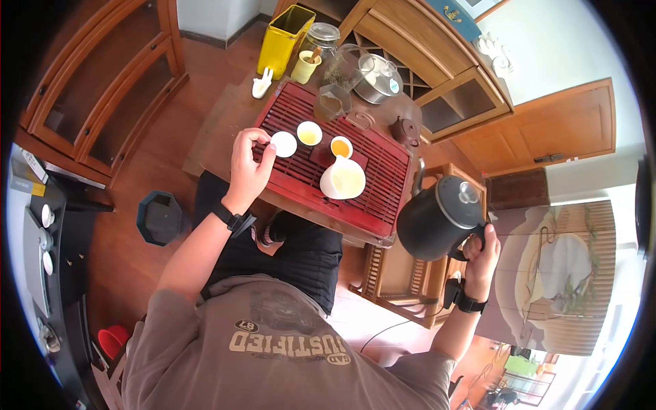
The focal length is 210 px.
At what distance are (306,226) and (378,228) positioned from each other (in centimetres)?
20.9

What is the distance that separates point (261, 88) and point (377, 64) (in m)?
0.365

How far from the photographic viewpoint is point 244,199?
354 mm

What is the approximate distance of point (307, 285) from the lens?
0.542 meters

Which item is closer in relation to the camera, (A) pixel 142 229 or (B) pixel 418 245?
(B) pixel 418 245

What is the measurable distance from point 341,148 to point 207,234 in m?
0.323

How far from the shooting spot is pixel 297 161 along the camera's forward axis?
44.8cm

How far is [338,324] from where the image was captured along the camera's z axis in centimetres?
118.4

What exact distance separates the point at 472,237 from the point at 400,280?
1.016m

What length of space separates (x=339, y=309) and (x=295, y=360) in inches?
42.81

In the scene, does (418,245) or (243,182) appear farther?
(418,245)

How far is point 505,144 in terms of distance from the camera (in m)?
1.477

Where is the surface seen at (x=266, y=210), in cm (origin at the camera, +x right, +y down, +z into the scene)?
(-38.4, 2.5, 121.7)

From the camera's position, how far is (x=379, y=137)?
0.547 meters

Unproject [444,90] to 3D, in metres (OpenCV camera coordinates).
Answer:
(0.684, -0.697, 0.990)

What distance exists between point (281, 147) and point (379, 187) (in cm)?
27.6

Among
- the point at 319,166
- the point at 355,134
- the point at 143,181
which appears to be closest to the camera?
the point at 319,166

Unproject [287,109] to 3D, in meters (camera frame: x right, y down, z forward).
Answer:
(-0.101, -0.227, 0.448)

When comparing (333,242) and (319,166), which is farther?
(333,242)

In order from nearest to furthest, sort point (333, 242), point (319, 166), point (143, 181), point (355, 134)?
point (319, 166)
point (355, 134)
point (333, 242)
point (143, 181)

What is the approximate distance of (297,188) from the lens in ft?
1.459

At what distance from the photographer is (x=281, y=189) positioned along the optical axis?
43.4cm

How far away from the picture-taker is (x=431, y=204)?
0.361 metres
